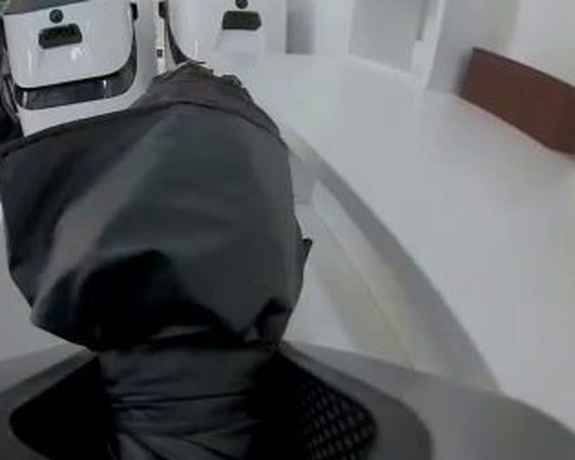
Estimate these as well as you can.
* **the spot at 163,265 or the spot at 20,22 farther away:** the spot at 20,22
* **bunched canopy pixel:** 159,205
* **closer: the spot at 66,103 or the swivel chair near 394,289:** can't see any swivel chair
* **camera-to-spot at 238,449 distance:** 83 mm
